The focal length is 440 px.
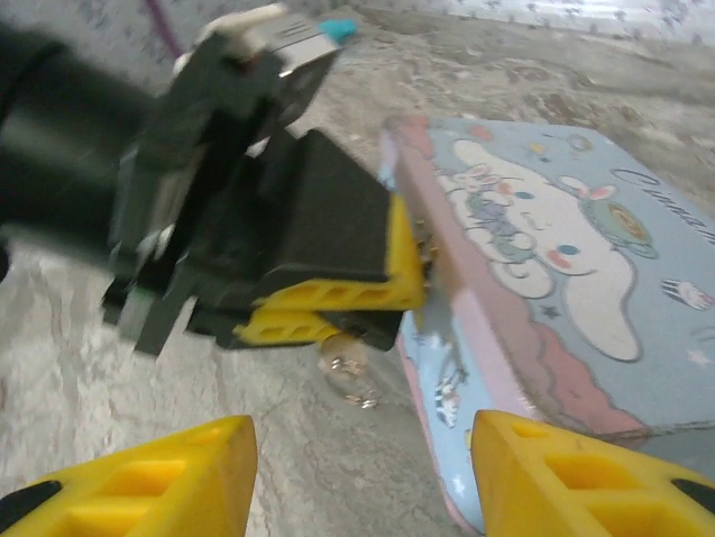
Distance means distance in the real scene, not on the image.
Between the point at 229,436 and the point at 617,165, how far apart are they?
21.6 centimetres

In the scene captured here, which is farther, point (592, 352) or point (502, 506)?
point (592, 352)

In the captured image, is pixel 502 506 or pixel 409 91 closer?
pixel 502 506

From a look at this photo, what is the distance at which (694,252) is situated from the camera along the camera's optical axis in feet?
0.533

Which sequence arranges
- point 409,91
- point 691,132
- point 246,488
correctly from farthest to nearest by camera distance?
point 409,91, point 691,132, point 246,488

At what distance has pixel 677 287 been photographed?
0.480 feet

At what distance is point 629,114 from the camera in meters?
0.392

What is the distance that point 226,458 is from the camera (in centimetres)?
7.6

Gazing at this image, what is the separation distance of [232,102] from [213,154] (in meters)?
0.015

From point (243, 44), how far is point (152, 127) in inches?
1.91

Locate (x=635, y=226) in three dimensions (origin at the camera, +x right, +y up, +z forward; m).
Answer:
(0.110, 0.017, 0.172)

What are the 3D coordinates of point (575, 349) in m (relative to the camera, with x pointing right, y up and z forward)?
(0.061, -0.023, 0.122)

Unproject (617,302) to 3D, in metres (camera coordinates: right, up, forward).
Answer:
(0.082, -0.011, 0.137)

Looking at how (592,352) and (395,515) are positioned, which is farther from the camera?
(395,515)

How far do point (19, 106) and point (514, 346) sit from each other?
0.135 m

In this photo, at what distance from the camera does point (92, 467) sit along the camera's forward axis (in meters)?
0.069

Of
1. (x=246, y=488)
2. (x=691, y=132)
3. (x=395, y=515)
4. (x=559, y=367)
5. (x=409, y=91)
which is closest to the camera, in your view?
(x=246, y=488)

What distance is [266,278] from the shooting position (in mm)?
113

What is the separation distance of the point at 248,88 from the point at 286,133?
3.5 cm

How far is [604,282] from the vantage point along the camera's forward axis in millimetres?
143

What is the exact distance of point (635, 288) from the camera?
0.471 ft

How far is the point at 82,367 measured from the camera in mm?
263

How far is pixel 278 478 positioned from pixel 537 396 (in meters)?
0.138
